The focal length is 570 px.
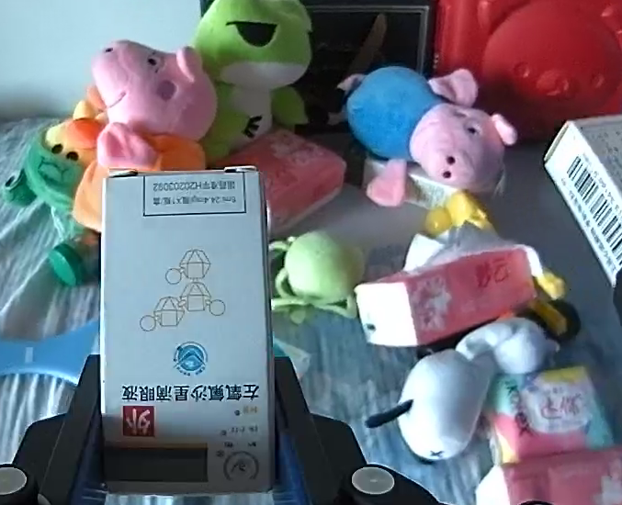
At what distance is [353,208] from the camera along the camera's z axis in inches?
22.94

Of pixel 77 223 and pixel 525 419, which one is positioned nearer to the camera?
pixel 525 419

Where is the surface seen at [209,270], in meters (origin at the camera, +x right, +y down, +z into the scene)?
(-0.018, 0.003, 0.099)

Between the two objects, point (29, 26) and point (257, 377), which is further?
point (29, 26)

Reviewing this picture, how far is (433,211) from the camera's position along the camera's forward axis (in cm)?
54.4

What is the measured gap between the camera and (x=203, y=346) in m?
0.097

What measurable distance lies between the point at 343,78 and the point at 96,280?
360mm

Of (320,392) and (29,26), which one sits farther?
(29,26)

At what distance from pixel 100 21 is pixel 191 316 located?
2.327 ft

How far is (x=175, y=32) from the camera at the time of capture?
708mm

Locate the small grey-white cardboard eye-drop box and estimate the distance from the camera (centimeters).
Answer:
[186,324], 9.7 centimeters

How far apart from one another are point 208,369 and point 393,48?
61.0 cm

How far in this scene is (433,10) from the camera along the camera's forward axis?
0.618 metres

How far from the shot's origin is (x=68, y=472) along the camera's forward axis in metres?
0.076

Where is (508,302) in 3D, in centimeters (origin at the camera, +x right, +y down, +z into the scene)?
(14.8, 3.8, 40.4)

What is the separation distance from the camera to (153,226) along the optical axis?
9.9 cm

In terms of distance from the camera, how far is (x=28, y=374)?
399 mm
